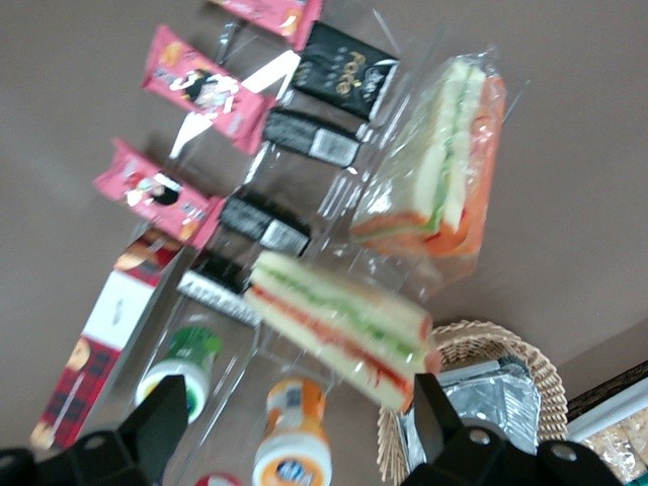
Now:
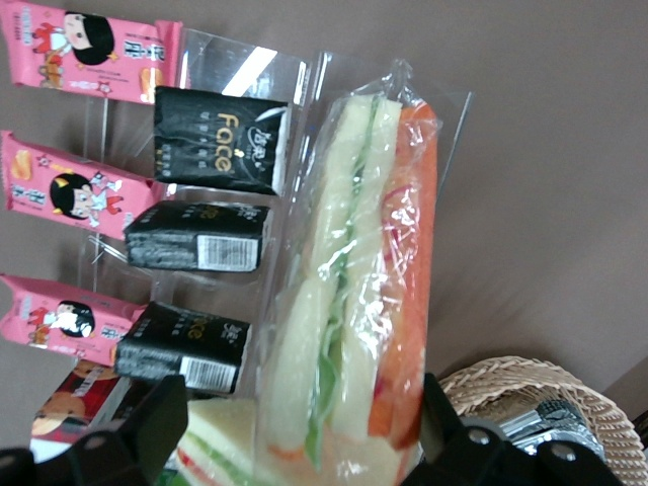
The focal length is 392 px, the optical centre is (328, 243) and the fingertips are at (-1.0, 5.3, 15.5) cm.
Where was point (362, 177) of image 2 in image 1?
[463, 104]
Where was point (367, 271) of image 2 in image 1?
[464, 151]
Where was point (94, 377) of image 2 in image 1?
[160, 244]
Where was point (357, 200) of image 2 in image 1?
[460, 115]
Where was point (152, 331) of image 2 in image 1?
[250, 198]
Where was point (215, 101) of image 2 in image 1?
[352, 42]
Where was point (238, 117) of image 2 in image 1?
[366, 58]
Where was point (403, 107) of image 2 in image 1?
[487, 76]
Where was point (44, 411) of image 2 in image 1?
[129, 251]
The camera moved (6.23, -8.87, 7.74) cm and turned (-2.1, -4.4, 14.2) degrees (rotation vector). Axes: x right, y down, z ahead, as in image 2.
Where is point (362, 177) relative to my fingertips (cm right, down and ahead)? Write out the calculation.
Match in image 1: (463, 104)
Lens distortion: small
Corrected for the turn = (463, 104) rotated by (2.1, 4.4, -14.2) degrees = (458, 50)
Parallax in y = 50 - 177 = -127 px
Pixels from centre = 50 - 243 = -193 px
Depth = (focal length * move down - pixels from centre * move ahead) / parallax = (392 * (-8.87) - (-193) * 7.74) / (-127) = (-3477.04 - (-1493.82)) / (-127) = -1983.22 / (-127) = 15.6 cm
Right of the camera = (x - centre x) * depth / focal length = (362 - 328) * 15.6 / 392 = 1.4 cm
Down from the camera = (y - centre y) * depth / focal length = (177 - 243) * 15.6 / 392 = -2.6 cm
From the fingertips = (right, down, depth) - fingertips = (1.4, -2.6, 15.6) - (-1.0, 5.3, 15.5) = (2.4, -7.9, 0.1) cm
Between the fingers? no
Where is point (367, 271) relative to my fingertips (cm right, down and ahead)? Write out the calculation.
Match in image 1: (464, 151)
Lens distortion: small
Corrected for the turn = (464, 151) rotated by (2.1, 4.4, -14.2) degrees = (470, 97)
Parallax in y = 97 - 271 = -174 px
Pixels from centre = 97 - 243 = -146 px
Depth = (focal length * move down - pixels from centre * move ahead) / parallax = (392 * (-8.87) - (-146) * 7.74) / (-174) = (-3477.04 - (-1130.04)) / (-174) = -2347 / (-174) = 13.5 cm
Right of the camera = (x - centre x) * depth / focal length = (367 - 328) * 13.5 / 392 = 1.3 cm
Down from the camera = (y - centre y) * depth / focal length = (271 - 243) * 13.5 / 392 = 1.0 cm
From the fingertips = (right, down, depth) - fingertips = (1.3, 1.0, 13.5) - (-1.0, 5.3, 15.5) = (2.3, -4.3, -2.0) cm
Between the fingers? no
